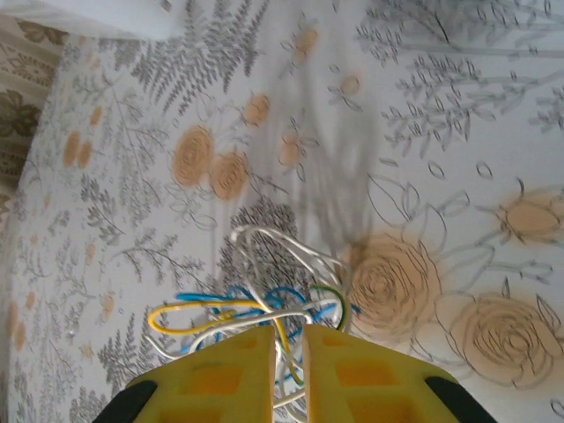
How far away does the spot at (308, 24) sit from the point where this was shot?
Around 0.178 m.
How much farther away does the spot at (404, 315) sit than the spot at (206, 356)?
It's 0.049 m deeper.
Roughly how far is the spot at (404, 243) from the spot at (404, 315) in the actual scene?
The distance is about 0.026 m.
For this image, determine the depth of the spot at (46, 199).
The spot at (46, 199) sits about 0.378 m away.
Which is further into the scene, the spot at (410, 361) or the spot at (483, 50)?
Farther: the spot at (483, 50)
